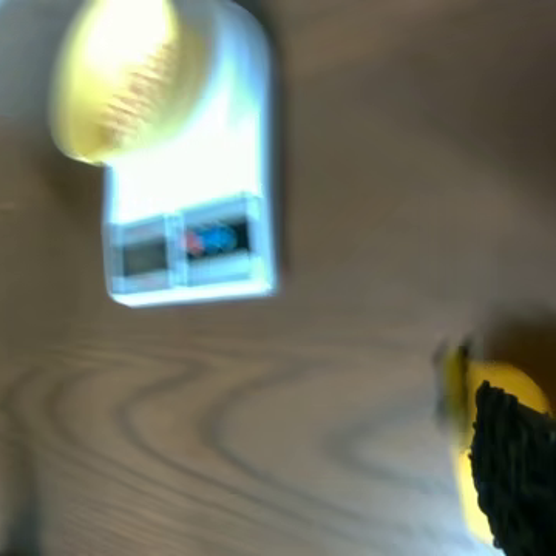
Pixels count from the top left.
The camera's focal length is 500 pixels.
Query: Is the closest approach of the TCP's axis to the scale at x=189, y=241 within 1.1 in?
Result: No
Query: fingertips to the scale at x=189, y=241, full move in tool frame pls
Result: Left by 0.5 in, down by 2.0 in, forward by 10.0 in
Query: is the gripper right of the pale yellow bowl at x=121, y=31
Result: Yes
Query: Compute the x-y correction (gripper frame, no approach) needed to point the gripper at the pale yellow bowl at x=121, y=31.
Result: Left by 2.5 in, up by 3.2 in
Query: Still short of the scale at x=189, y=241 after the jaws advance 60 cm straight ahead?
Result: No
